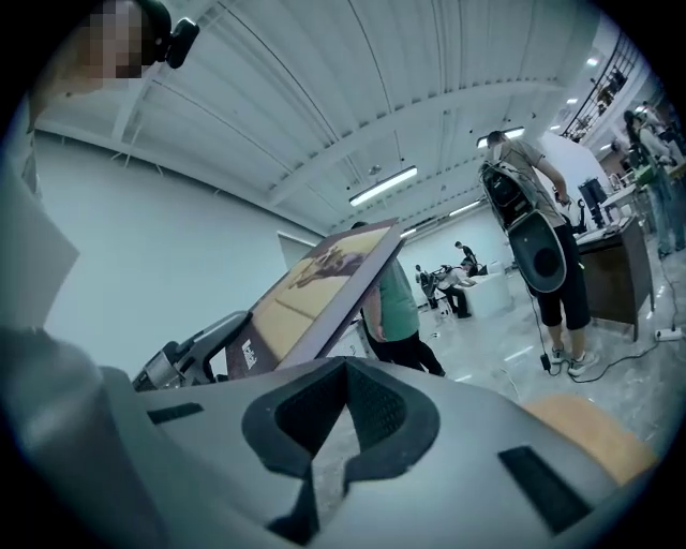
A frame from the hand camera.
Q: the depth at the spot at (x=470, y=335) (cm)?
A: 192.3cm
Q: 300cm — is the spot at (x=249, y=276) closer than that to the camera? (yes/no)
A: yes
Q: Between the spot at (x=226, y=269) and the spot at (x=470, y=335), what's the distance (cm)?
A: 314.6cm
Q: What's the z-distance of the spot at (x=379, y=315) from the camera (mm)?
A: 1076mm
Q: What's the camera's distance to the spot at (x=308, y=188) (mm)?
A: 2329mm
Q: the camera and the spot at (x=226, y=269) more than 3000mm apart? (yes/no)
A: no
